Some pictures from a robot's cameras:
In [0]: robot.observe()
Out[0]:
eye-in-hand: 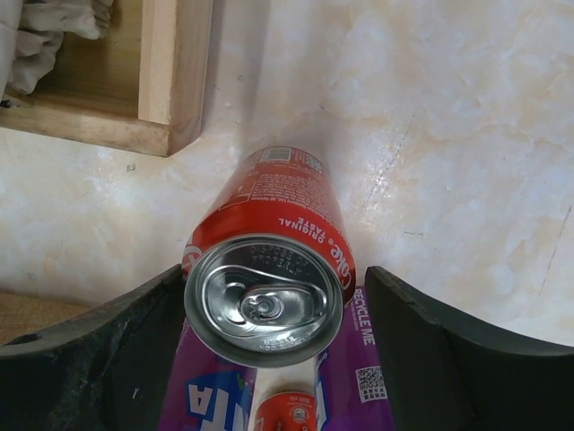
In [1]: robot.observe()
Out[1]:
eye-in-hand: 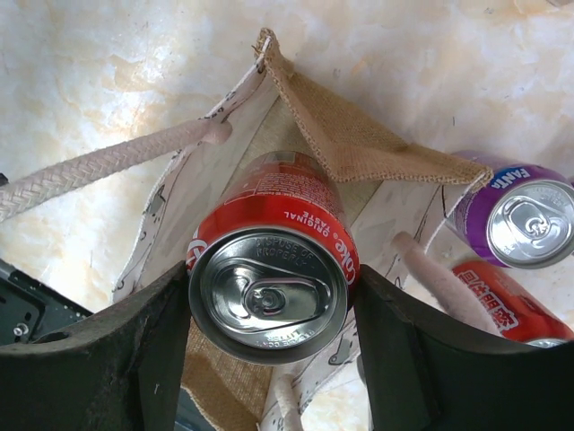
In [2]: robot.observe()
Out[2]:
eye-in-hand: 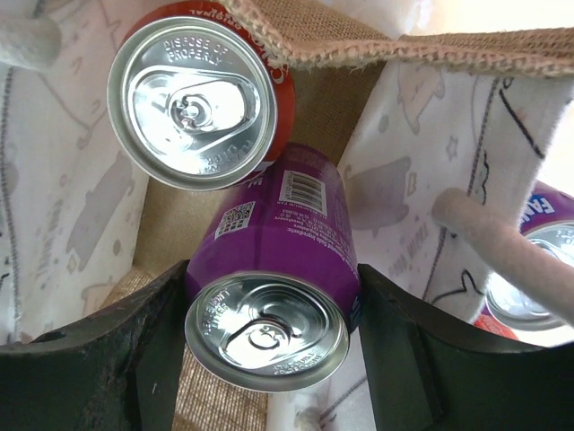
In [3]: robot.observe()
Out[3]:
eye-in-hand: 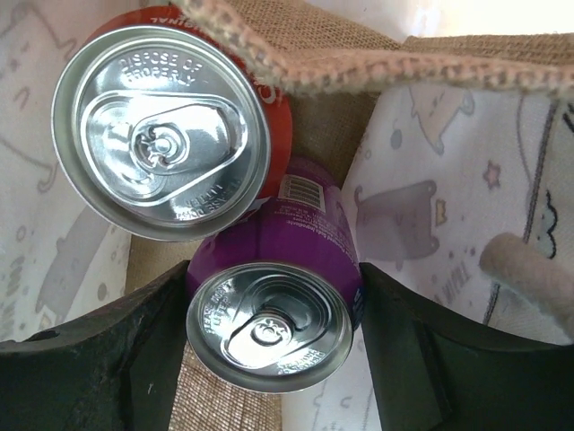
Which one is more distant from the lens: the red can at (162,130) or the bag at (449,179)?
Between the bag at (449,179) and the red can at (162,130), the one that lies farther from the camera is the bag.
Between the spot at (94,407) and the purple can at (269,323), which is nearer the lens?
Between the spot at (94,407) and the purple can at (269,323), the nearer to the camera turns out to be the spot at (94,407).
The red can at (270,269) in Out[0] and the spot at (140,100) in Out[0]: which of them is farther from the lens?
Comparing the spot at (140,100) in Out[0] and the red can at (270,269) in Out[0], the more distant object is the spot at (140,100) in Out[0].
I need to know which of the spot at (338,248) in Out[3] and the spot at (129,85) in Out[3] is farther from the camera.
Out of the spot at (338,248) in Out[3] and the spot at (129,85) in Out[3], the one further from the camera is the spot at (338,248) in Out[3].
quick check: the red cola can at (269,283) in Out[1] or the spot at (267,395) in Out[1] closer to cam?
Checking the red cola can at (269,283) in Out[1] against the spot at (267,395) in Out[1], the one with less depth is the red cola can at (269,283) in Out[1].
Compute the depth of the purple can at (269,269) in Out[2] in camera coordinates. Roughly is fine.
In camera coordinates, the purple can at (269,269) in Out[2] has a depth of 10 centimeters.
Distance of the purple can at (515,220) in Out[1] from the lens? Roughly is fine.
The camera is separated from the purple can at (515,220) in Out[1] by 20 centimeters.
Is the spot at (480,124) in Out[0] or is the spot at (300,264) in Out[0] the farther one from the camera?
Of the spot at (480,124) in Out[0] and the spot at (300,264) in Out[0], the more remote from the camera is the spot at (480,124) in Out[0].
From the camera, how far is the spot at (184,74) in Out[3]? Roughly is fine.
The depth of the spot at (184,74) in Out[3] is 8 centimeters.
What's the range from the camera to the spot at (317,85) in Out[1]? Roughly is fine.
The z-distance from the camera to the spot at (317,85) in Out[1] is 29 centimeters.
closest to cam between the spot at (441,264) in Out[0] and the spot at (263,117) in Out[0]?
The nearer to the camera, of the spot at (441,264) in Out[0] and the spot at (263,117) in Out[0], is the spot at (263,117) in Out[0].
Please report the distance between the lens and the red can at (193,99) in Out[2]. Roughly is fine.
Measured from the camera, the red can at (193,99) in Out[2] is 11 centimeters away.
